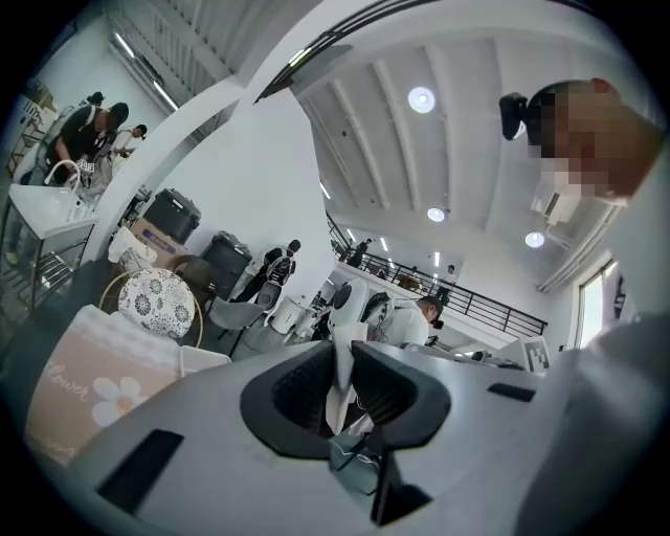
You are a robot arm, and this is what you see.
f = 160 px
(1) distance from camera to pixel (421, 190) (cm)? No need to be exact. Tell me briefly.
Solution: The camera is separated from pixel (421, 190) by 508 centimeters.
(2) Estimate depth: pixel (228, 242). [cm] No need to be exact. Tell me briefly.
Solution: The camera sees pixel (228, 242) at a depth of 163 centimeters.
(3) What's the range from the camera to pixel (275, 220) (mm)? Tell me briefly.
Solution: From the lens, pixel (275, 220) is about 2664 millimeters away.
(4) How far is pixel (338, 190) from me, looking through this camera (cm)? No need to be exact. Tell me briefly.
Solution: Seen from the camera, pixel (338, 190) lies at a depth of 762 centimeters.
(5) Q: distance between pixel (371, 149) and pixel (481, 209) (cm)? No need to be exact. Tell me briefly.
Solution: Pixel (481, 209) lies at a distance from pixel (371, 149) of about 425 centimeters.
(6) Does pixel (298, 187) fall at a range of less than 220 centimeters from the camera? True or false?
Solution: False
